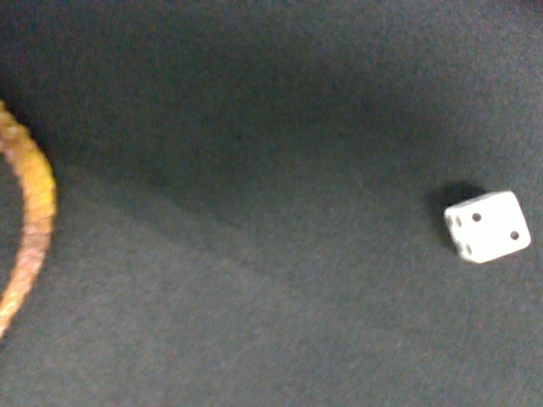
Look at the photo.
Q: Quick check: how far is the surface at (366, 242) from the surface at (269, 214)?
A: 3.2 centimeters
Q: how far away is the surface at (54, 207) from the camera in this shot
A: 16.5 centimeters
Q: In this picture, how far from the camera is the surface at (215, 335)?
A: 16.4 centimeters
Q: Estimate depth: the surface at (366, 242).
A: 16.3 centimeters
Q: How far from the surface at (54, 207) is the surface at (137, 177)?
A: 2.8 centimeters
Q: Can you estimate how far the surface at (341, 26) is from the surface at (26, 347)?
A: 14.2 centimeters
